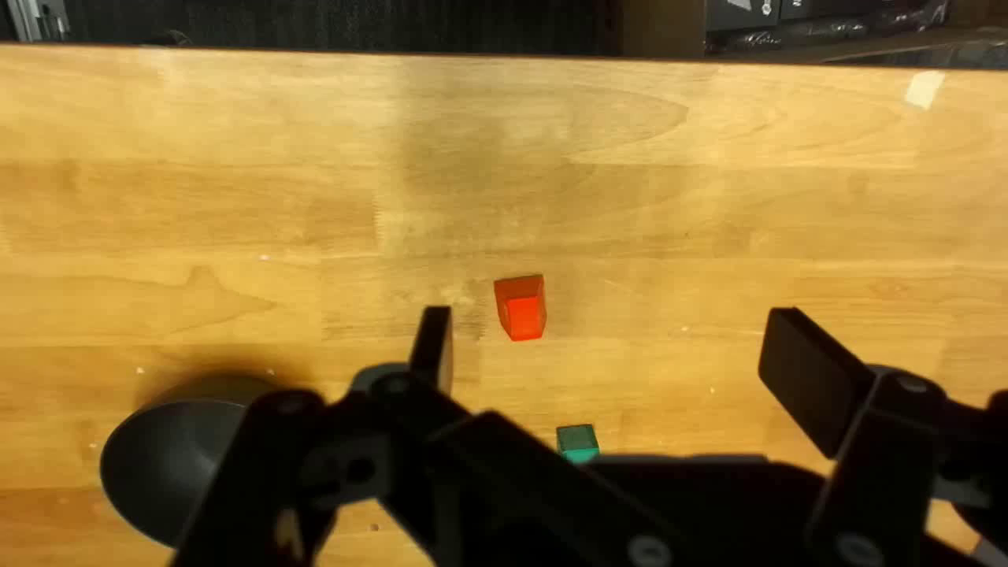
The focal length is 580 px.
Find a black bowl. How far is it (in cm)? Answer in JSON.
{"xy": [166, 446], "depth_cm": 48.2}
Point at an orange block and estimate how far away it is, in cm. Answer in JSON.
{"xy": [520, 292], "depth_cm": 44.7}
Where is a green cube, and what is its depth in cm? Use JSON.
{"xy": [576, 435], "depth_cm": 52.7}
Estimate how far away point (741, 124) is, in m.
0.42
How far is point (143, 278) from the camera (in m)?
0.44
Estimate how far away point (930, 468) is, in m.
0.09
